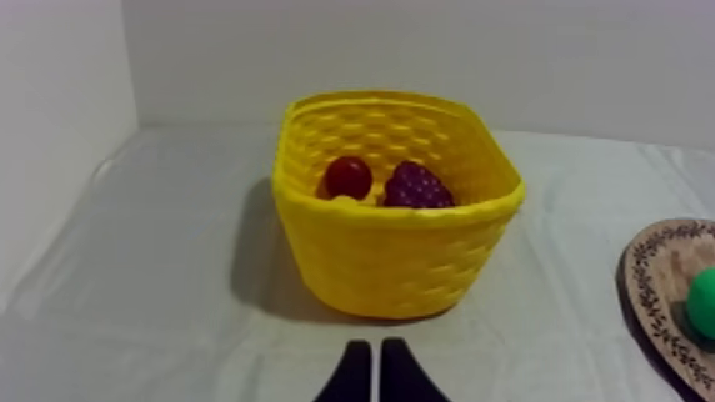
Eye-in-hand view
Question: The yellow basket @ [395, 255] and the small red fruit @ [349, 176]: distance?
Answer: 17.6 centimetres

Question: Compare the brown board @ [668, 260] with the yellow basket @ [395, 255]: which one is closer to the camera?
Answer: The yellow basket

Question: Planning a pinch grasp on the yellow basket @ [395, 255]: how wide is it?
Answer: 16.9 centimetres

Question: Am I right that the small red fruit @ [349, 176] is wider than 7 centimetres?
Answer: No

